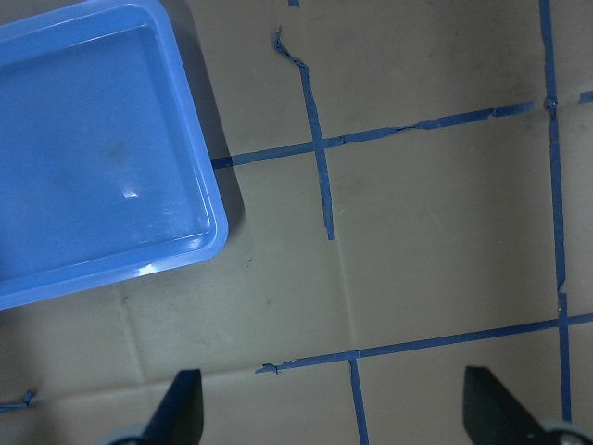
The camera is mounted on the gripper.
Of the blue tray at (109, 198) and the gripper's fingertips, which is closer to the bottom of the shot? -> The gripper's fingertips are closer to the bottom edge than the blue tray at (109, 198).
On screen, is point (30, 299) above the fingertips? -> Yes.
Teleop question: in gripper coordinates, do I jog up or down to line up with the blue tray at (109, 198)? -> Move the gripper up.
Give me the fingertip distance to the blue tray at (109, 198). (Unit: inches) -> It measures 14.9 in.
